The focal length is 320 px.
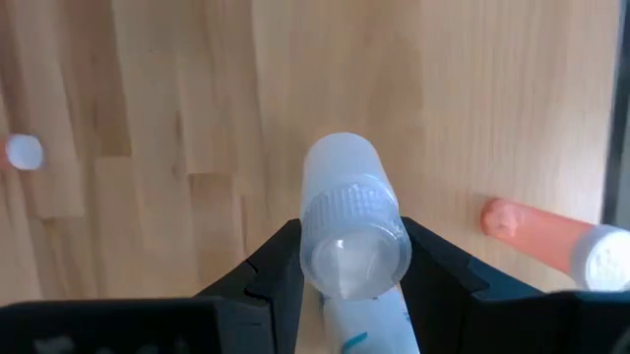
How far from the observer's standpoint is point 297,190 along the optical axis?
15.5cm

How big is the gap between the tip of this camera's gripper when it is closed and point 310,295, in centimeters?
7.2

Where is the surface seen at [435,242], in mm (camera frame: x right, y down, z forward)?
(31, 17, 85)

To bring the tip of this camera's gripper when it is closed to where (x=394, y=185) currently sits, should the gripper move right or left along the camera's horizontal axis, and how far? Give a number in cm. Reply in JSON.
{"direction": "right", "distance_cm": 2.7}

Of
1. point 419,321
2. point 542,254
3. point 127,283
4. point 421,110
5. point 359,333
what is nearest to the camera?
point 419,321

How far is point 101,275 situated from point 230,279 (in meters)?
0.29

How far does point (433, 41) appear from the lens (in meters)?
0.16

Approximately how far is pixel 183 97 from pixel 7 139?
14.0 cm

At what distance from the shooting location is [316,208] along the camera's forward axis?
0.09 meters

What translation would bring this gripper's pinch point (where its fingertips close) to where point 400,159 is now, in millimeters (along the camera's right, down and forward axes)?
(30, -28, 55)

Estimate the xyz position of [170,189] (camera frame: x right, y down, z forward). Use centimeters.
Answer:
(-13.5, 1.0, 28.5)

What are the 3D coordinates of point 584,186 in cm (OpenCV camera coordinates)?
(15.7, 0.5, 18.9)

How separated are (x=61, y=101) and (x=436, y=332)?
31.7cm

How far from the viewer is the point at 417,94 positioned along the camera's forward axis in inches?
6.34

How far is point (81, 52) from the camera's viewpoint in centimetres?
25.4

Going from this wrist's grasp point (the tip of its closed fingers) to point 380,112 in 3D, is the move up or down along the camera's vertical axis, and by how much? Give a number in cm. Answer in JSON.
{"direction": "up", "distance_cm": 5.1}

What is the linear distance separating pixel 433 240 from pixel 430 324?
0.02 metres

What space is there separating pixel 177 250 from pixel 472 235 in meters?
0.25

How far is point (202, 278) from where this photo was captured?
0.998 feet

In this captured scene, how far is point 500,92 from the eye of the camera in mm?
170

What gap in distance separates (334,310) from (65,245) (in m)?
0.27

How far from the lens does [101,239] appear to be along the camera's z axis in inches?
11.04

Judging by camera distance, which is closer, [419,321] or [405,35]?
[419,321]

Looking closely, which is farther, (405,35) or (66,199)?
(66,199)

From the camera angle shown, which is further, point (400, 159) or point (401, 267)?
point (400, 159)

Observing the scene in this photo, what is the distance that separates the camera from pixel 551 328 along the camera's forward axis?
1.61 inches

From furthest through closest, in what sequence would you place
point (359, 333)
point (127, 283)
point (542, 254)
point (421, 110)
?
point (127, 283) > point (421, 110) > point (542, 254) > point (359, 333)
